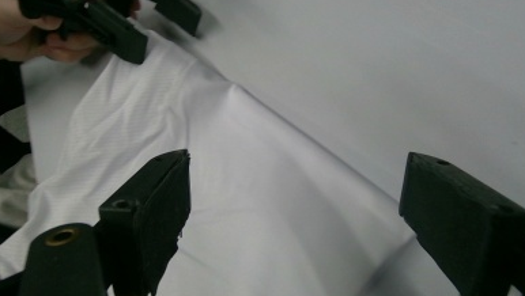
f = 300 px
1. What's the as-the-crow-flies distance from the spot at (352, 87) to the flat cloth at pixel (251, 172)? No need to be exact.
Estimated: 8 cm.
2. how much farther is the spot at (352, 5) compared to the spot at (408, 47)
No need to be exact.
Close to 3 cm.
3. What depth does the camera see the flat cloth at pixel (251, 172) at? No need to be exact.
It's about 18 cm away.
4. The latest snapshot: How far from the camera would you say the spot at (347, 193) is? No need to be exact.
Somewhere near 15 cm.
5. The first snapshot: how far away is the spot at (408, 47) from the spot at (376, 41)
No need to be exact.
Looks like 2 cm.
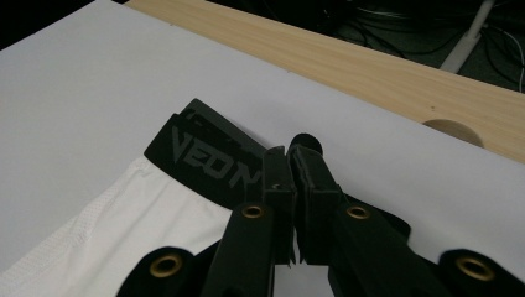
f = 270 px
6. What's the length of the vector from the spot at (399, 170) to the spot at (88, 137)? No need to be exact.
My estimate is 27 cm.
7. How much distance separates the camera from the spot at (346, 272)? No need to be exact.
It's 6 cm away.
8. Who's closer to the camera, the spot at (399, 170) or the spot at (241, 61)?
The spot at (399, 170) is in front.
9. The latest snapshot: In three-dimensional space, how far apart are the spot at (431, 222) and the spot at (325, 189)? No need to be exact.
approx 12 cm
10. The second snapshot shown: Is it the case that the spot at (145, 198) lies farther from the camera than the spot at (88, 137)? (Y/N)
N.
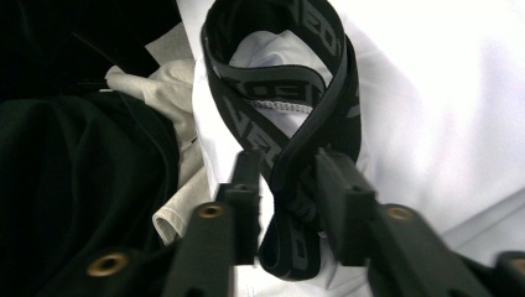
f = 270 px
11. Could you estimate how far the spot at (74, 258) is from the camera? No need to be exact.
Estimated at 24 cm.
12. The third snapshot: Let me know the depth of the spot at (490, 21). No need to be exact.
The spot at (490, 21) sits about 13 cm away.
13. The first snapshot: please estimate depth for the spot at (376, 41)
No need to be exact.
That's 19 cm.
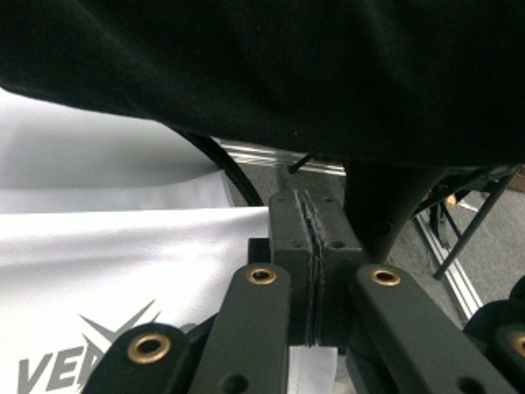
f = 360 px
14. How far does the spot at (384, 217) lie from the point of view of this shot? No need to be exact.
The spot at (384, 217) sits about 35 cm away.
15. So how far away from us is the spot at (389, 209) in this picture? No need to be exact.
That's 34 cm.
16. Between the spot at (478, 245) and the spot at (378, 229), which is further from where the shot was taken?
The farther one is the spot at (478, 245).
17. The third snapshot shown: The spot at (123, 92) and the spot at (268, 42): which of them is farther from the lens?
The farther one is the spot at (123, 92).
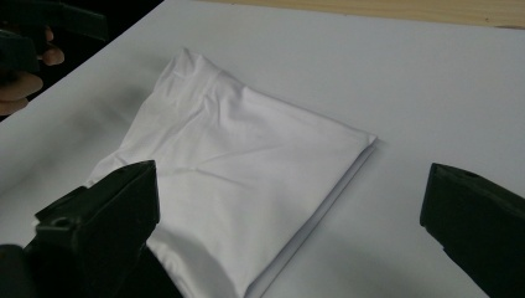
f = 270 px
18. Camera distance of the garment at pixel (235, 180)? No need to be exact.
It's 21 cm away.
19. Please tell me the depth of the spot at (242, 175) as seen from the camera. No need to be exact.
The camera is 21 cm from the spot at (242, 175).
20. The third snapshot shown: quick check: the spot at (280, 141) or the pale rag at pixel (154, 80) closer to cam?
That would be the spot at (280, 141).
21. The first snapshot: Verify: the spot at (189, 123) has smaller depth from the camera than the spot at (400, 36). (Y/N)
N.
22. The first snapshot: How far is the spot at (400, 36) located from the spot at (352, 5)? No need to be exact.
They're about 4 cm apart.
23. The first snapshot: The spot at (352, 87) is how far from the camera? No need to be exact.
Depth: 18 cm.
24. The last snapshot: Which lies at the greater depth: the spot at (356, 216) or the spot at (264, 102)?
Probably the spot at (264, 102).
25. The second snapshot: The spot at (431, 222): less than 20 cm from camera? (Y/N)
Y.
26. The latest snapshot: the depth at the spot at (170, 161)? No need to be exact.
The spot at (170, 161) sits about 25 cm away.
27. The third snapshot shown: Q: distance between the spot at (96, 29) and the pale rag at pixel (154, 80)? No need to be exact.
Estimated: 21 cm.
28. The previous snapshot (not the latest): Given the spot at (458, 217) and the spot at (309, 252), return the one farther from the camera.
My answer is the spot at (458, 217).
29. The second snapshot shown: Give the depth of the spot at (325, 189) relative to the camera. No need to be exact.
Its depth is about 7 cm.
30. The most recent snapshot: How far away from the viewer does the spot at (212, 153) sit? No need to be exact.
It's about 24 cm away.
